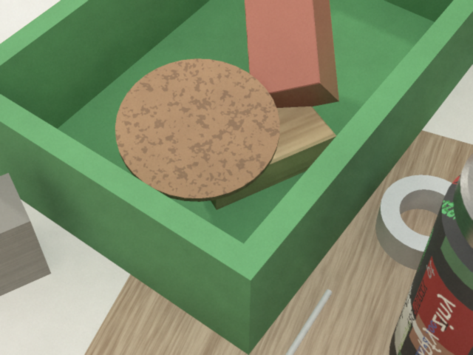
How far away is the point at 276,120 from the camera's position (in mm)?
399

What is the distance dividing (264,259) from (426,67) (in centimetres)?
15.0

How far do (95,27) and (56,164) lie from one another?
0.121 meters

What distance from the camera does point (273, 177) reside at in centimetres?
42.4

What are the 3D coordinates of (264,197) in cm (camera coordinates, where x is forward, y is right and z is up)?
(42.6, 1.7, -1.2)

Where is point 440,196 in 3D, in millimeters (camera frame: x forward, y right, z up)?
(410, 115, -11)

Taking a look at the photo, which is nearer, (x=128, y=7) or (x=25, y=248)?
(x=25, y=248)

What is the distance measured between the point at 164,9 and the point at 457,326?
1.009 ft

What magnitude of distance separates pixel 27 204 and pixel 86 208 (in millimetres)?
72

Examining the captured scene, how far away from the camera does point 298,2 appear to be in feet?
1.357

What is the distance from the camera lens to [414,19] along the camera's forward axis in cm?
52.5

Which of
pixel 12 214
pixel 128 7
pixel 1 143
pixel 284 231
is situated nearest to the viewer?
pixel 284 231

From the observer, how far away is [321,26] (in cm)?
41.9

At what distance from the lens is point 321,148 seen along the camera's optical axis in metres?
0.427

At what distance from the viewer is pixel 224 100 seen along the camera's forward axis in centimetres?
40.4

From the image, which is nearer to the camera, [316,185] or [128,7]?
[316,185]

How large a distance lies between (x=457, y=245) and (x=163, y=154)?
0.178m

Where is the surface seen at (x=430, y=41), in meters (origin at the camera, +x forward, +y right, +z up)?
(0.403, 0.108, 0.075)

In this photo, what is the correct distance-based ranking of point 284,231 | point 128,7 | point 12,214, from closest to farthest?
1. point 284,231
2. point 12,214
3. point 128,7

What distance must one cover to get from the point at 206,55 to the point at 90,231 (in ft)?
0.552

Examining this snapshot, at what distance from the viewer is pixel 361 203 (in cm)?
41.9

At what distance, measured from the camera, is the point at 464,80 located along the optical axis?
491 millimetres

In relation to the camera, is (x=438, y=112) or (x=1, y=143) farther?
(x=438, y=112)
